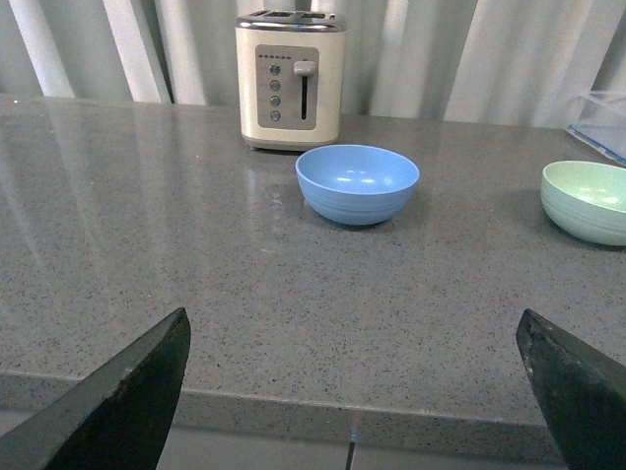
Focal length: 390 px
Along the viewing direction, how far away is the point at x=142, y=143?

63.8 cm

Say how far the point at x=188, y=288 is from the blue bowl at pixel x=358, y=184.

25.3 cm

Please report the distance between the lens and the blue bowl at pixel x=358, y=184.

49.4 cm

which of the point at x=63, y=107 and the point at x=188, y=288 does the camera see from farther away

the point at x=63, y=107

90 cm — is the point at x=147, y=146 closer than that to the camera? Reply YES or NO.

YES

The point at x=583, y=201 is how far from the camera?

38.6 cm

